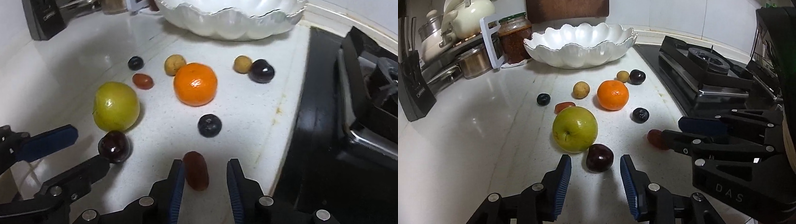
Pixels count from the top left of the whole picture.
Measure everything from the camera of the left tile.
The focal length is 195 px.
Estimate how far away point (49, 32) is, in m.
0.407
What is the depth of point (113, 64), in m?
0.268
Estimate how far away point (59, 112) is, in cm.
20.4
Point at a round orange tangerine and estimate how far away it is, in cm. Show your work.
Position in the image: (195, 84)
Opposite edges: (173, 84), (217, 84)
Size in the image = 217 − 173 = 44 px
Physical size ≈ 4.4 cm
Depth = focal length × physical size ÷ size in the image = 195 × 4.4 ÷ 44 = 19.5 cm
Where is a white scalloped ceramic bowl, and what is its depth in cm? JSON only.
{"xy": [231, 22], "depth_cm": 23.0}
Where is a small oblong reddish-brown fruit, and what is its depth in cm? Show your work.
Position in the image: (196, 170)
Opposite edges: (193, 151), (199, 191)
Size in the image = √((199 − 193)² + (191 − 151)²) = 40 px
Physical size ≈ 3.1 cm
Depth = focal length × physical size ÷ size in the image = 195 × 3.1 ÷ 40 = 15.1 cm
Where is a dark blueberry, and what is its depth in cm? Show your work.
Position in the image: (210, 126)
Opposite edges: (197, 126), (222, 126)
Size in the image = 222 − 197 = 25 px
Physical size ≈ 2.2 cm
Depth = focal length × physical size ÷ size in the image = 195 × 2.2 ÷ 25 = 17.2 cm
